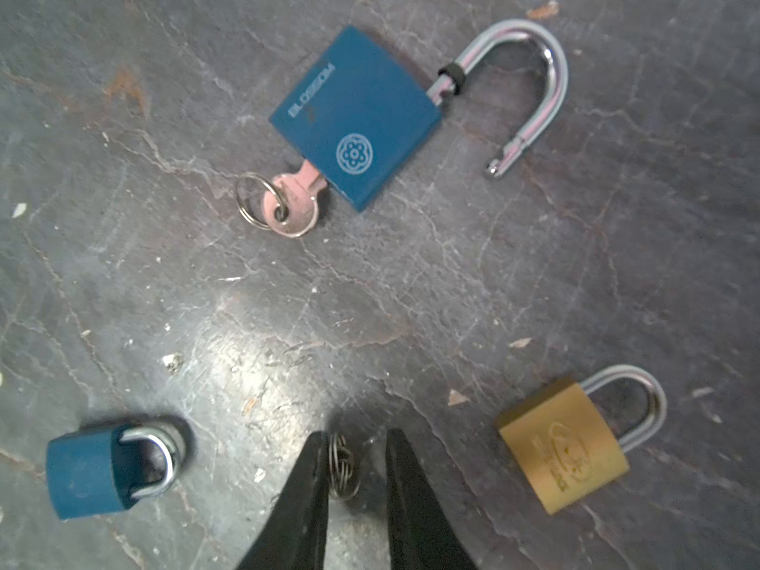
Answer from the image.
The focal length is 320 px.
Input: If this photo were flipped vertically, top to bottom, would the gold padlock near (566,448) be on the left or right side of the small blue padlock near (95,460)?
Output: right
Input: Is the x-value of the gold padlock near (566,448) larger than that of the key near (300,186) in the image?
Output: yes
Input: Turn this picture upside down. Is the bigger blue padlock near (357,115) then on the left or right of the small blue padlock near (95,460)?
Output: left
